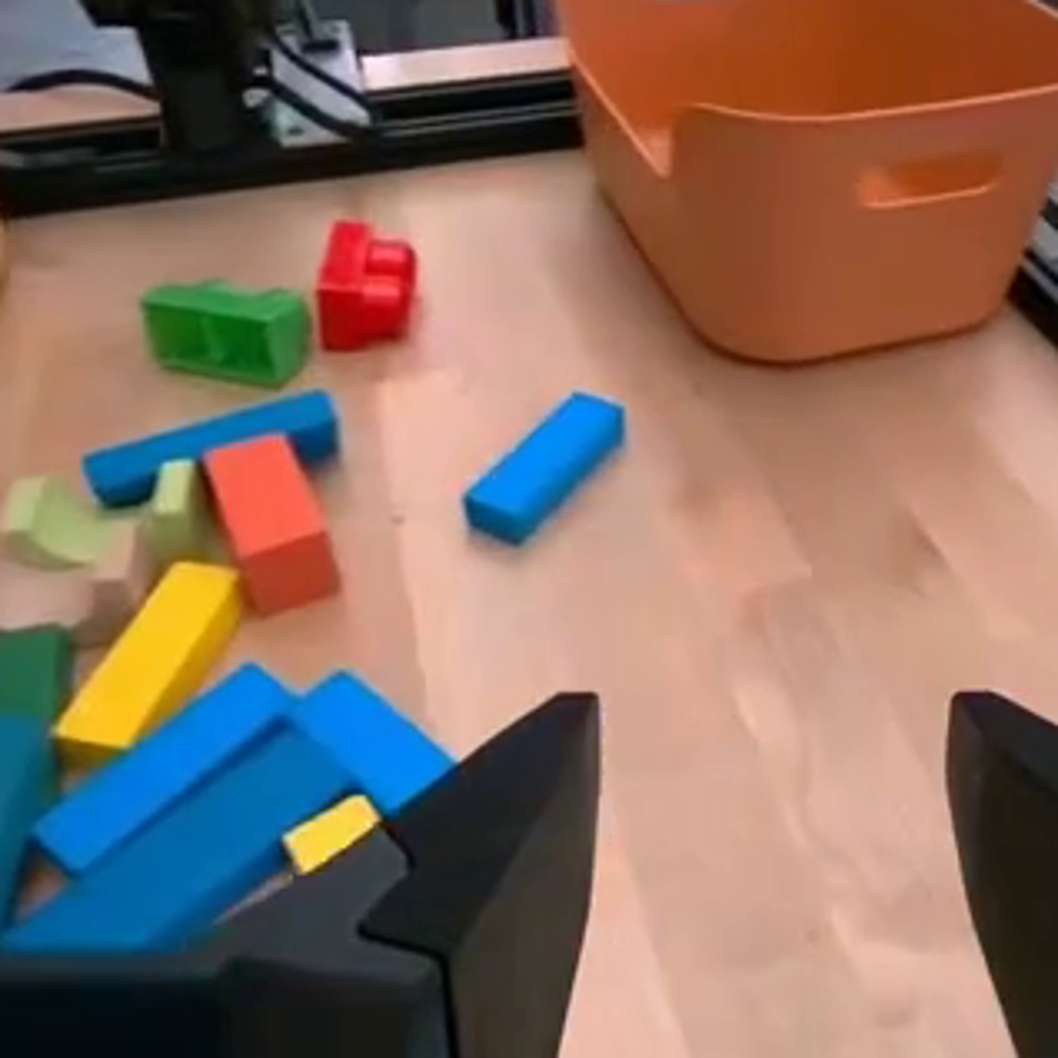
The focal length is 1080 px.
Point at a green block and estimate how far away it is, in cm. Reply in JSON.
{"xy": [224, 331], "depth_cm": 45.6}
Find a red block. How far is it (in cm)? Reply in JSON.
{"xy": [367, 274], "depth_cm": 48.7}
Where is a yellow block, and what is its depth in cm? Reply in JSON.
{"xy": [144, 680], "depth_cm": 33.1}
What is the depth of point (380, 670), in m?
0.354
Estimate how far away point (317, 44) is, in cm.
68.0
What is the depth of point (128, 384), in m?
0.467
